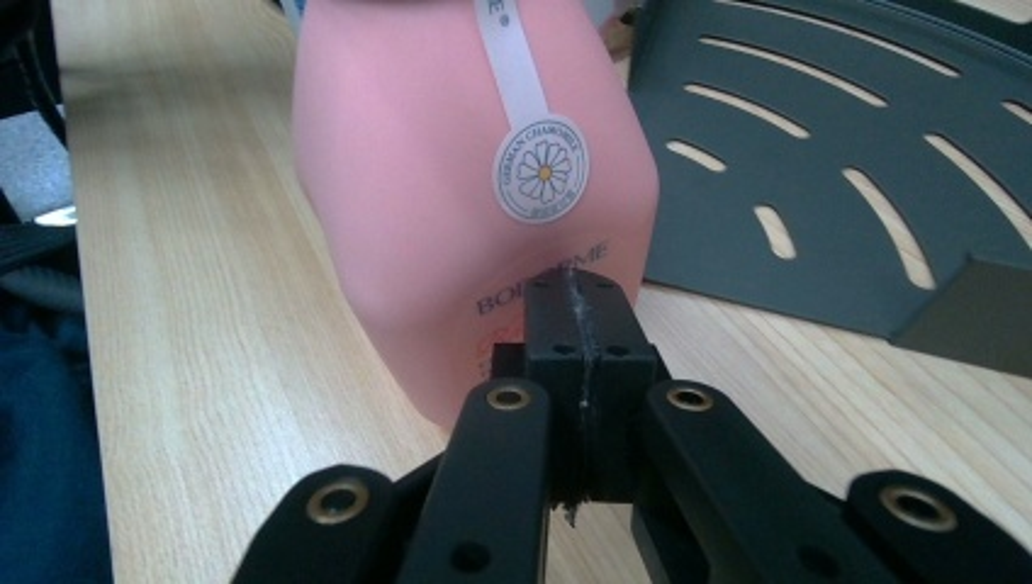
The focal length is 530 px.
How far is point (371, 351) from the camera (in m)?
0.17
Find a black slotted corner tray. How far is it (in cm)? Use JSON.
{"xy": [935, 59], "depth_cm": 23.3}
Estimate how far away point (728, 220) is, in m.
0.19
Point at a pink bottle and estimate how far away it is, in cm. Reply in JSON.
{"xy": [478, 166], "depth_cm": 9.0}
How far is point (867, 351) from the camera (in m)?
0.15
